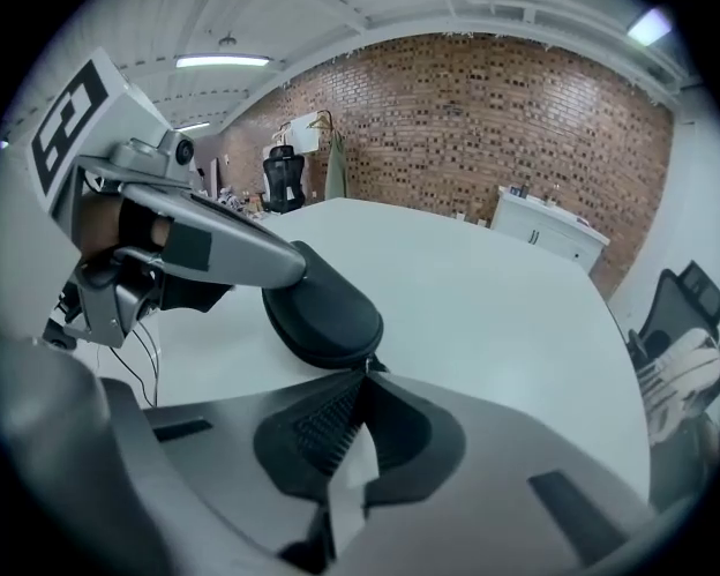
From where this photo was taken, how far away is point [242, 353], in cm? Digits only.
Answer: 14.6
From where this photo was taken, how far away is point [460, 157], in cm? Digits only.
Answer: 133.3
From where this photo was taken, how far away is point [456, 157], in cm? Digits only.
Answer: 135.7
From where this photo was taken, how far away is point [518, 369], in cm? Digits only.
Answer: 11.7
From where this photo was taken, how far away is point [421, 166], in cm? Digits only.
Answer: 160.7
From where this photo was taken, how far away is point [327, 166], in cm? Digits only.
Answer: 222.8
